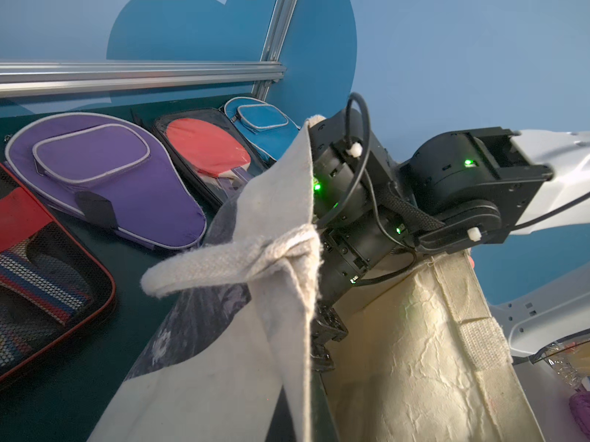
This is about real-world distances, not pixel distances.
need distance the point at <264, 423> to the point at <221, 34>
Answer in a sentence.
Between the point at <264, 423> and the point at <221, 34>, the distance is 26.7 inches.
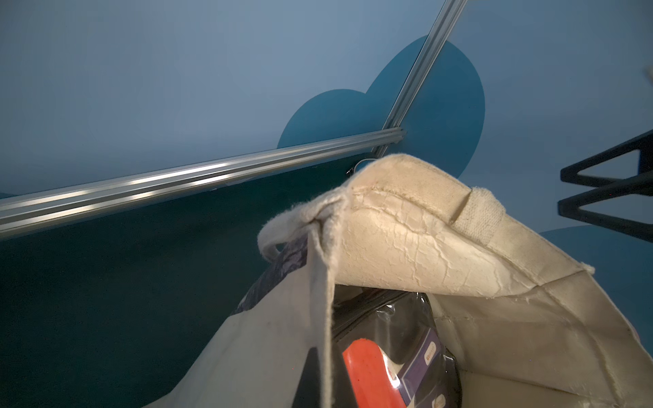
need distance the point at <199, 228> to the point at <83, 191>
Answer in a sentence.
Between the point at <199, 228> and the point at <83, 191>, the distance is 6.0 inches.
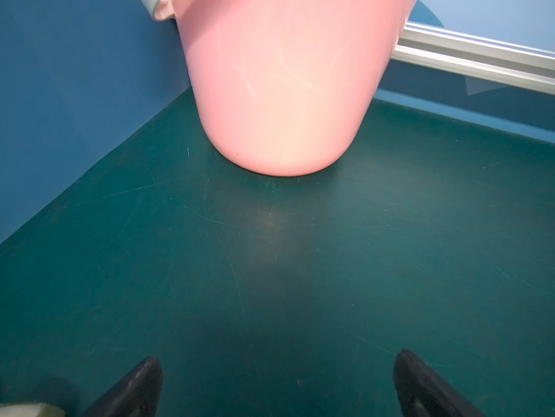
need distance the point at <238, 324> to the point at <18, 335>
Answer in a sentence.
Between the point at <238, 324> and the point at <18, 335>, the distance is 4.9 inches.
